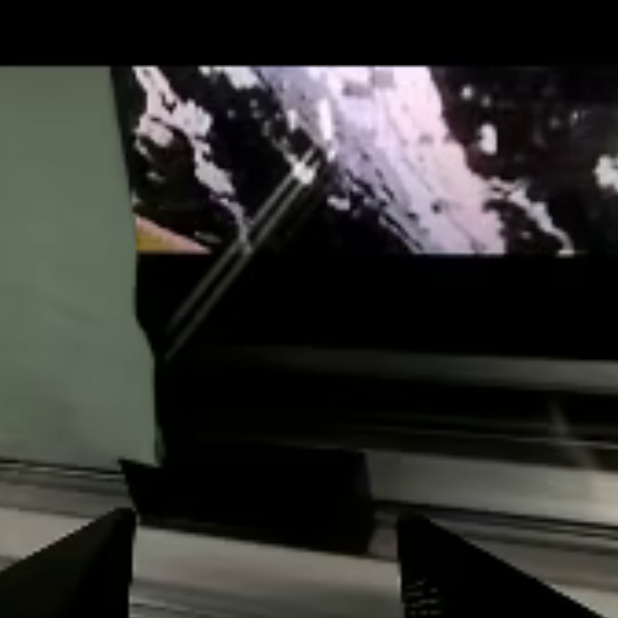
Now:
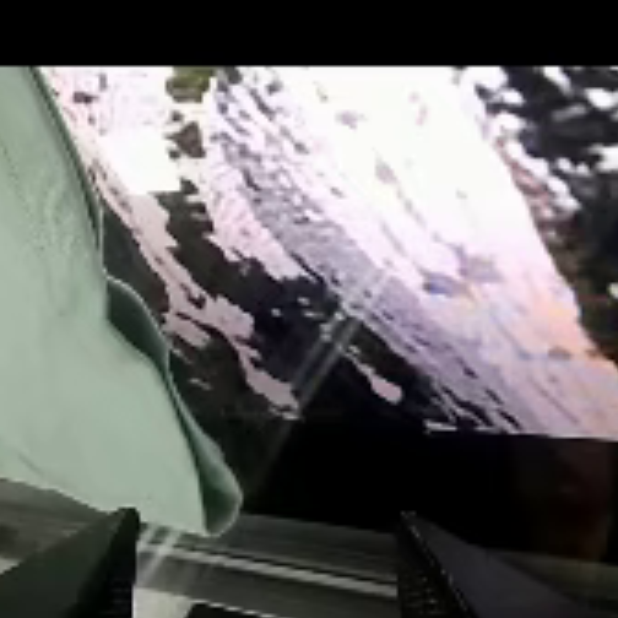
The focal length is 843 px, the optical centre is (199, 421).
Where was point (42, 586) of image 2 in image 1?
on the gripper
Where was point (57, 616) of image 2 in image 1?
on the gripper
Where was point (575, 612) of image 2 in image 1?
on the gripper
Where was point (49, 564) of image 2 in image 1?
on the gripper
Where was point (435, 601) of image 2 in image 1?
on the gripper
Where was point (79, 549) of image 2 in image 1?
on the gripper
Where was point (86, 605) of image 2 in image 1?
on the gripper
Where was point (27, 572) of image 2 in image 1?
on the gripper
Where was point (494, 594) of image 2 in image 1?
on the gripper
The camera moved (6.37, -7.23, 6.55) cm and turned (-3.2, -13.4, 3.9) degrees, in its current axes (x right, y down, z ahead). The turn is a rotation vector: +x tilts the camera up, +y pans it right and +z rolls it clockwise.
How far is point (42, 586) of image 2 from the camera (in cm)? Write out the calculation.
Match in image 1: it moves with the camera, so can't triangulate
Estimated depth ≈ 13.3 cm
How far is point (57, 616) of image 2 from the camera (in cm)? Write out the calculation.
Match in image 1: it moves with the camera, so can't triangulate
Estimated depth ≈ 13.1 cm
